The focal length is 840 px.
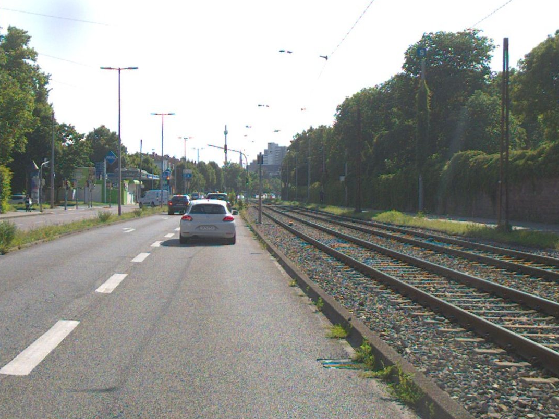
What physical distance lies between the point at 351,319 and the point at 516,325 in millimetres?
1905

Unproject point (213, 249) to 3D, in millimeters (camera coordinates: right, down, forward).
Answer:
(-1878, 1085, 23873)

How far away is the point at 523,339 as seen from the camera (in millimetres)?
8945

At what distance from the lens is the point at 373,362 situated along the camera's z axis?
26.3 feet

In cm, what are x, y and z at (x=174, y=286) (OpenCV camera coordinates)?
(-178, 125, 1418)

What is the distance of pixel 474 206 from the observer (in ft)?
161

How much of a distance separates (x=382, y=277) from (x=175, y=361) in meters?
7.63

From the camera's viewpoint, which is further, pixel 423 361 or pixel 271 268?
pixel 271 268

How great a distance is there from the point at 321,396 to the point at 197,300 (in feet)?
20.0

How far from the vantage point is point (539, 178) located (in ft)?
132

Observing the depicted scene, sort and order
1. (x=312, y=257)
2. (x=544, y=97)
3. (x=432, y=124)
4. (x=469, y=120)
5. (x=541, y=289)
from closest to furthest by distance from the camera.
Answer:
(x=541, y=289)
(x=312, y=257)
(x=544, y=97)
(x=469, y=120)
(x=432, y=124)

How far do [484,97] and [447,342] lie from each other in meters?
55.9

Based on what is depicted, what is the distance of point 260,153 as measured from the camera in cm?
4466

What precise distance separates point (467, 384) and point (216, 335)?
335 cm

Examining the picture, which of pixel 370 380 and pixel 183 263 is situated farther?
pixel 183 263

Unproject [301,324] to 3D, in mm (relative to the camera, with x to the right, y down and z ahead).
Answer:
(265, 1339, 10364)

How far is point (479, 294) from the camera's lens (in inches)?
516

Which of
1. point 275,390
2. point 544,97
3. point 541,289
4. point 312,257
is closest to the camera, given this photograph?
point 275,390

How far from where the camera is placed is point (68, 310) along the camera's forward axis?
10.9 m

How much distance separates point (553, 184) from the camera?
38588 millimetres

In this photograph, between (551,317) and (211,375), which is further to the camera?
(551,317)

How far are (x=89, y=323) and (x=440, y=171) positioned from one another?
157 ft

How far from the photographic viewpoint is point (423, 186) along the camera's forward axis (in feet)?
199
